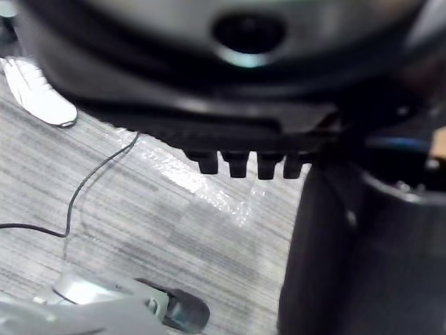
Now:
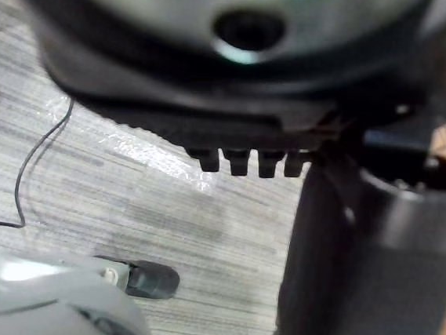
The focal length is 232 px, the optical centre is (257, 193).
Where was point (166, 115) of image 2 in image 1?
on the gripper
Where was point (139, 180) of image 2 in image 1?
[186, 208]
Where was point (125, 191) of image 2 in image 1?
[172, 217]
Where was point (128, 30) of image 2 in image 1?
on the gripper
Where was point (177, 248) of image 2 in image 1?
[211, 281]
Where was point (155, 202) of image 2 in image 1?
[197, 231]
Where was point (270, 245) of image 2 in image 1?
hidden
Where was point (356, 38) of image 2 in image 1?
on the gripper
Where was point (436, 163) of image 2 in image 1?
on the gripper
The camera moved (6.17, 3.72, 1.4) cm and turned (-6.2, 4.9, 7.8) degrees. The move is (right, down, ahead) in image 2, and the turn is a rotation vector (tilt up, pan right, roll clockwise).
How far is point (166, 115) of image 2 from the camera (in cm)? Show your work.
In image 1: it moves with the camera, so can't triangulate
Depth by eye ≈ 5.6 cm
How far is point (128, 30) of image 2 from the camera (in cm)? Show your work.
In image 1: it moves with the camera, so can't triangulate
Depth by eye ≈ 4.1 cm
